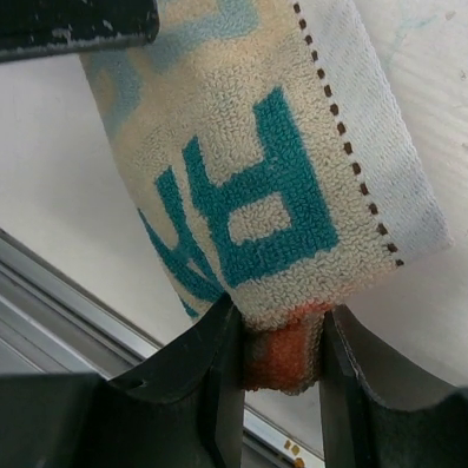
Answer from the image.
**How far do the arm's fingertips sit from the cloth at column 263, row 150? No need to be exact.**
The cloth at column 263, row 150 is 0.06 meters away.

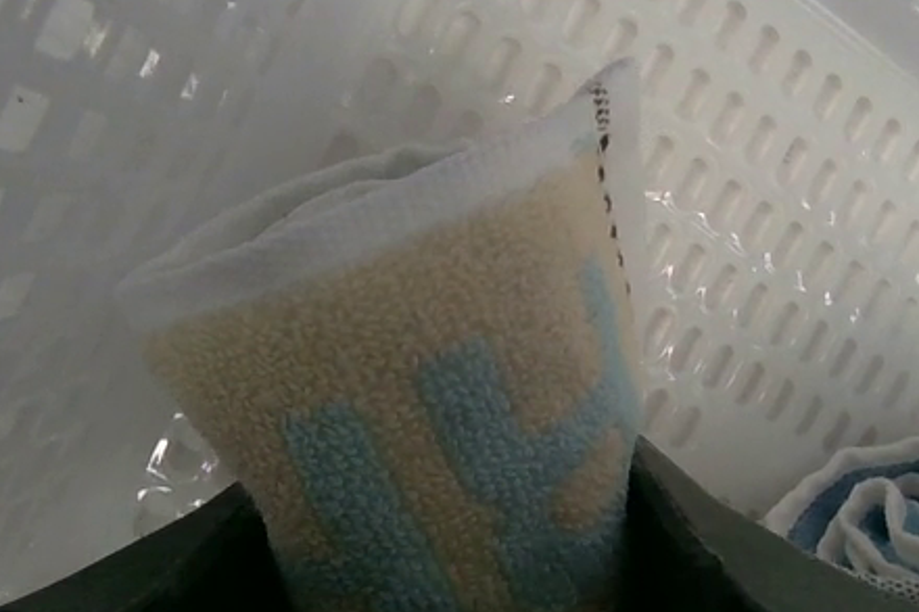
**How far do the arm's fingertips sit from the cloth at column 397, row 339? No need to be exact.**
The cloth at column 397, row 339 is 0.07 meters away.

